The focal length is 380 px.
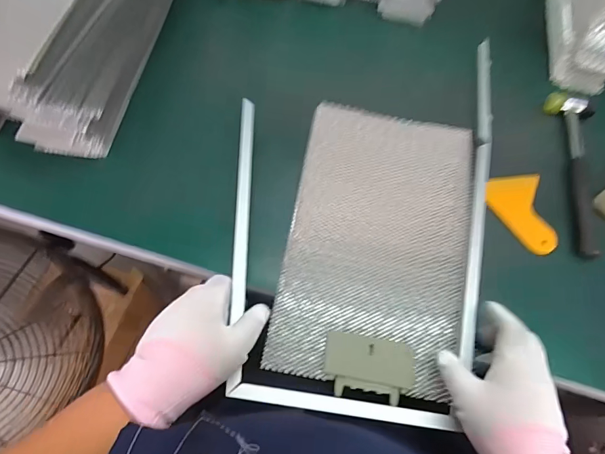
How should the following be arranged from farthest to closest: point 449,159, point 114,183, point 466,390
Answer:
point 114,183 → point 449,159 → point 466,390

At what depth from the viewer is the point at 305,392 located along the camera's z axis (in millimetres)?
350

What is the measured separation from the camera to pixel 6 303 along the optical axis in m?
0.665

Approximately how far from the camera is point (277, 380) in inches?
13.86

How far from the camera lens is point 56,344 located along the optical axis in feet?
2.301

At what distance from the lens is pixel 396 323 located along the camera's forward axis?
0.389 meters

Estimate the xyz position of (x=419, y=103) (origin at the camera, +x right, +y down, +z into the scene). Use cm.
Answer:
(18.2, -19.2, 59.0)

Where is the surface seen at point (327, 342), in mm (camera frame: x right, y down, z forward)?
(24, 112, 368)

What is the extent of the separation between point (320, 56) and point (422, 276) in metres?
0.408

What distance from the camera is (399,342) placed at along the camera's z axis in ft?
1.230

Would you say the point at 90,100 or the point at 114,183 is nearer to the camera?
the point at 90,100

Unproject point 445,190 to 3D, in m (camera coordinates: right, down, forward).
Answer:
(0.175, -0.044, 0.463)

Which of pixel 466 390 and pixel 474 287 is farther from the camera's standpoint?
pixel 474 287

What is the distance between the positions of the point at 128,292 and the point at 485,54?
0.899 meters

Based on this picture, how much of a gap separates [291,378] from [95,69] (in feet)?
1.294

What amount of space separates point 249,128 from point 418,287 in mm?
265

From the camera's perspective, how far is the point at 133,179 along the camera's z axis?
620 millimetres

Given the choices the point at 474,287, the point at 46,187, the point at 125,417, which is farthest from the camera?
the point at 46,187

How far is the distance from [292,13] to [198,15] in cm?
15.4

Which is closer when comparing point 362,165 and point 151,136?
point 362,165

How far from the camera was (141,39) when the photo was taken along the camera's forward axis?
0.524 m

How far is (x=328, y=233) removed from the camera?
43.3cm

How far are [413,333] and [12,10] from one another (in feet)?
1.869
